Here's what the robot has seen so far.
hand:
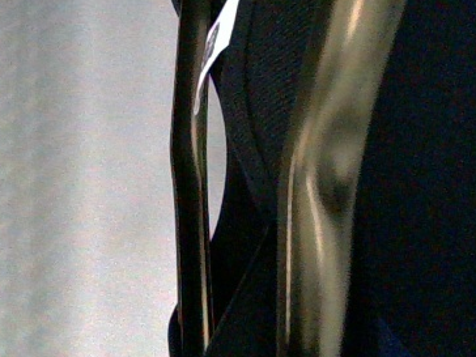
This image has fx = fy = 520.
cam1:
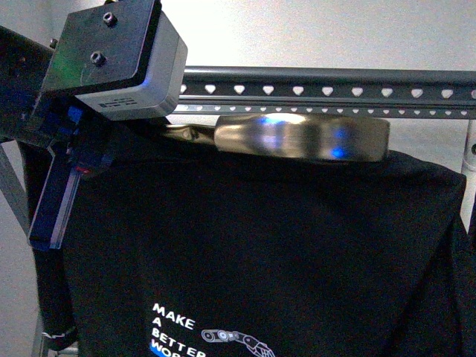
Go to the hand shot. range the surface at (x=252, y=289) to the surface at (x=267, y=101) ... 30 mm
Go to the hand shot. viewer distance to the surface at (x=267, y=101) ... 85 mm
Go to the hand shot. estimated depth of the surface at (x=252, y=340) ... 66 mm
